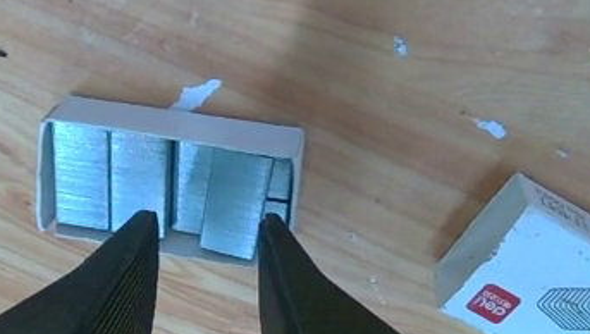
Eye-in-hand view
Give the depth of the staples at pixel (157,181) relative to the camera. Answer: 0.158 m
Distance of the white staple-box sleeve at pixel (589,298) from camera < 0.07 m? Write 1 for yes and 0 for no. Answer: 0
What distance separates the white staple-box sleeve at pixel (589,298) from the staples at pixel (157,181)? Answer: 0.092 m
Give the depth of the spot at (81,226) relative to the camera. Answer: 0.166 m
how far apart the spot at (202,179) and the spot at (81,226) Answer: 0.031 m
